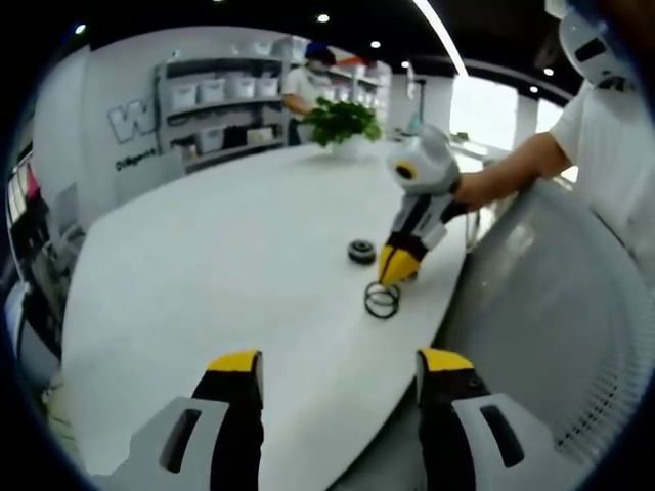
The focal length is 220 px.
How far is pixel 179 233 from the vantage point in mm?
403

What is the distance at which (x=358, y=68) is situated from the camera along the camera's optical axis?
266.7 cm

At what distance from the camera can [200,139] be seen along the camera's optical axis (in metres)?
1.76

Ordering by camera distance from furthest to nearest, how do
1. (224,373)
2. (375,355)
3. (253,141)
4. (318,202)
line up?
(253,141) > (318,202) > (375,355) > (224,373)

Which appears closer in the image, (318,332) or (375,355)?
(375,355)

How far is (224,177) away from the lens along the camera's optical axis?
30.40 inches

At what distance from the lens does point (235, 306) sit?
25.1 cm

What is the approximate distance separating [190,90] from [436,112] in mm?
4893

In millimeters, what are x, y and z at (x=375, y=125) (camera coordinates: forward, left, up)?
(835, -180, 554)

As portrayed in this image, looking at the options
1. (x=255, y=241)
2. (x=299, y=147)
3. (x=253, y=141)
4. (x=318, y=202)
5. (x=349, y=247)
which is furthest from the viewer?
(x=253, y=141)

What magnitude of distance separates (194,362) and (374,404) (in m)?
0.19

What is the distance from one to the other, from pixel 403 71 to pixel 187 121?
471.9cm

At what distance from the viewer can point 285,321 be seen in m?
0.24

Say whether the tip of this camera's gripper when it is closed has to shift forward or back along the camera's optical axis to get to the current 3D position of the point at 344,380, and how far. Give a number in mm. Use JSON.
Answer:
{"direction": "forward", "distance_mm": 65}

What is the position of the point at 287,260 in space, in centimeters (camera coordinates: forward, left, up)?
(33.0, 7.2, -1.5)

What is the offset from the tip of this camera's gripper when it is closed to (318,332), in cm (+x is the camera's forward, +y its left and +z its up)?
(11.0, 2.0, -3.1)

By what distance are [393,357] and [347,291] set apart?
0.353ft

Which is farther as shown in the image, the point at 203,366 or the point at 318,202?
the point at 318,202

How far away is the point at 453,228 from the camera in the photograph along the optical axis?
0.42 meters

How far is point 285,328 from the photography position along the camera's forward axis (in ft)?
0.75

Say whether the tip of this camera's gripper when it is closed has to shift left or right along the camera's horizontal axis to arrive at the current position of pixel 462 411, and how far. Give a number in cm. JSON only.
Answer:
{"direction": "right", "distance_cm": 3.9}

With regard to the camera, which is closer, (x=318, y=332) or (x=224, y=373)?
(x=224, y=373)

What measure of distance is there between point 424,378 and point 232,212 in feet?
1.69

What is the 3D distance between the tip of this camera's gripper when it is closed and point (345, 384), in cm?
9.1

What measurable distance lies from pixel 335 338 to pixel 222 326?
134mm

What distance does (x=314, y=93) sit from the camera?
1.38m

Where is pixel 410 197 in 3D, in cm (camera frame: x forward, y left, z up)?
(27.7, -10.4, 7.2)
